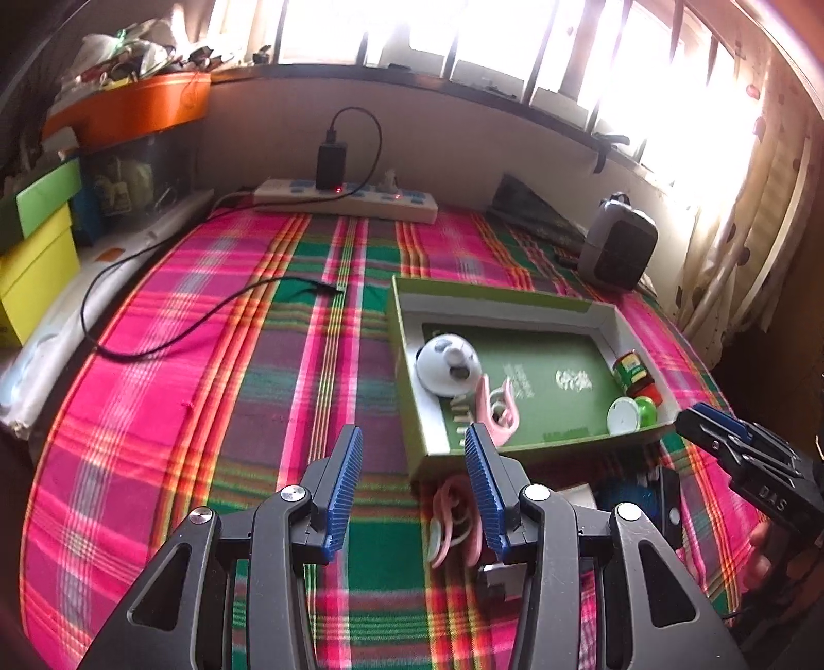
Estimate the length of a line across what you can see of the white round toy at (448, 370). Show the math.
Real size ≈ 4.3 cm
Endpoints: (440, 335), (455, 396)
Size in the image = √((455 - 440)² + (396 - 335)²) = 63 px
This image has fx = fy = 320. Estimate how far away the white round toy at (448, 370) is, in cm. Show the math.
Distance from the camera = focal length · real size / size in the image = 320 · 4.3 / 63 = 21.8 cm
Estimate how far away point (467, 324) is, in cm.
26.9
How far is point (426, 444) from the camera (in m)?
0.14
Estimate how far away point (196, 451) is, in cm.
14.4
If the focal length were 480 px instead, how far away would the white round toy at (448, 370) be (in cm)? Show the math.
Distance from the camera = focal length · real size / size in the image = 480 · 4.3 / 63 = 32.8 cm
